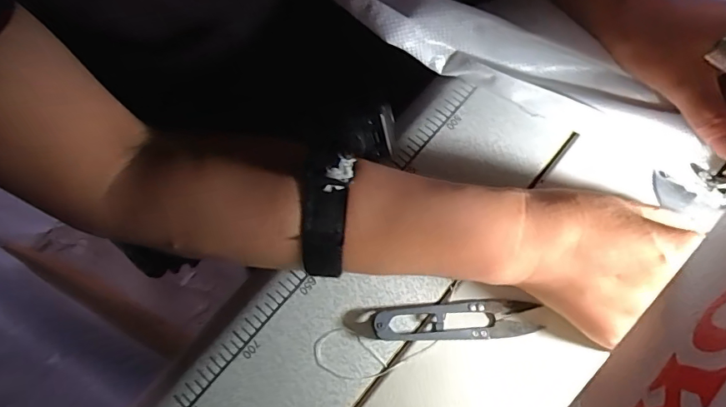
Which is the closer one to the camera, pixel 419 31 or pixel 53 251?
pixel 419 31

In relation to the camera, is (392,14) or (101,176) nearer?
(101,176)

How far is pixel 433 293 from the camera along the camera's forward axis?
0.294 metres

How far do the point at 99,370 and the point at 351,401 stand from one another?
361 mm

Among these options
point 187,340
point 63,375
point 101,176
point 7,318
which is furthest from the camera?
point 187,340

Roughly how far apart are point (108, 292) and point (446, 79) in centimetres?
90.0

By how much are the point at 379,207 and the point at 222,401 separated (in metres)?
0.150

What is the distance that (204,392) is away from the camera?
0.271 metres

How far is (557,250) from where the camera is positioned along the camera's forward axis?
252 millimetres

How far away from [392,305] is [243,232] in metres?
0.106

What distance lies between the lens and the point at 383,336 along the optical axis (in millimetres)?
276

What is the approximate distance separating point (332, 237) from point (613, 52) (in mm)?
227

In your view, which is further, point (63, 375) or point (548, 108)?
point (63, 375)

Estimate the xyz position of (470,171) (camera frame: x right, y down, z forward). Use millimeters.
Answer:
(74, -22, 323)

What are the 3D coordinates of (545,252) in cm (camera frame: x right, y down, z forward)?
(9.8, 2.7, 25.3)

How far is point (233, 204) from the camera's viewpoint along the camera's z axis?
0.240 metres

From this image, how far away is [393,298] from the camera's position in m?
0.292

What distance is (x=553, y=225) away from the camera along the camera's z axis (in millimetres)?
252

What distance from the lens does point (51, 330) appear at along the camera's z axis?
524 millimetres

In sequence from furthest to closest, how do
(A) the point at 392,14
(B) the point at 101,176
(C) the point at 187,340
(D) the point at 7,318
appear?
(C) the point at 187,340, (D) the point at 7,318, (A) the point at 392,14, (B) the point at 101,176

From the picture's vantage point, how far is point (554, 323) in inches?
11.27

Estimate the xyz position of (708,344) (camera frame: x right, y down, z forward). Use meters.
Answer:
(0.080, 0.033, 0.111)

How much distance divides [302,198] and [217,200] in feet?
0.144
